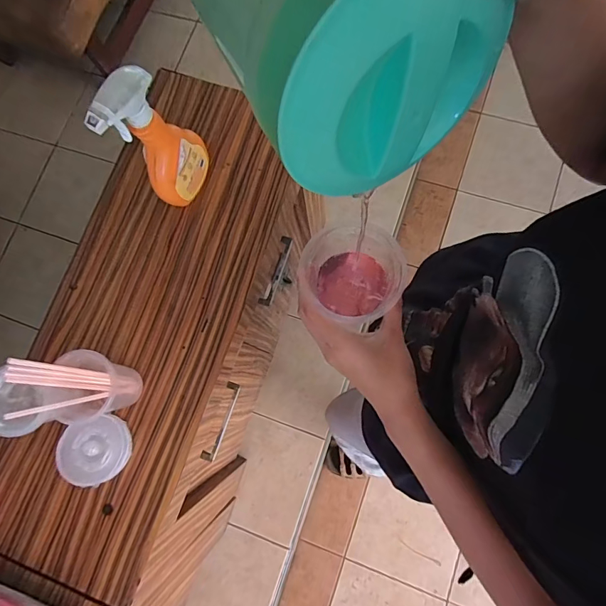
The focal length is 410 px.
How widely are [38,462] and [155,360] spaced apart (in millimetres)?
225

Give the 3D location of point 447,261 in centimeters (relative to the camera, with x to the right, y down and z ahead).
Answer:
(17.4, -5.0, 49.3)

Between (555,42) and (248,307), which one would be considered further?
(248,307)

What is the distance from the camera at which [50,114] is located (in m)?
1.313

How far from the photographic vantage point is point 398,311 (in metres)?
0.342

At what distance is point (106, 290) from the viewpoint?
644 millimetres

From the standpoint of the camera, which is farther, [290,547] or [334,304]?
[290,547]

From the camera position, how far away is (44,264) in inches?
50.75

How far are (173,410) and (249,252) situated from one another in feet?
0.869

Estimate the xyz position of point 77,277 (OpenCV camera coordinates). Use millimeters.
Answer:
(-362, -41, 658)

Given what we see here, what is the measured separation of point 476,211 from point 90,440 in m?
1.240

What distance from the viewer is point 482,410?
26.7 centimetres

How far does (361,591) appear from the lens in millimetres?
1125

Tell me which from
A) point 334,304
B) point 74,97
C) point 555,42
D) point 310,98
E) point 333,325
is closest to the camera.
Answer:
point 310,98

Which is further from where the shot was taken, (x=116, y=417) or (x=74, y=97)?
(x=74, y=97)

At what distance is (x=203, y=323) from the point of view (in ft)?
2.059

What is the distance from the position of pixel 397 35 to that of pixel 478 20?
39 mm

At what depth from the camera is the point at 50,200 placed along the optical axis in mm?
1329

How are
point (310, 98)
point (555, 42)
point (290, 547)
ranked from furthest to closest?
point (290, 547)
point (555, 42)
point (310, 98)

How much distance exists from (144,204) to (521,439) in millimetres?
611

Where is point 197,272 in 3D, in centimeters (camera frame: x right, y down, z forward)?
(-16.5, -4.7, 64.1)

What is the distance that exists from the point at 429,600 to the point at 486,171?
125.5 centimetres

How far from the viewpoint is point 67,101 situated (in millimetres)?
1303
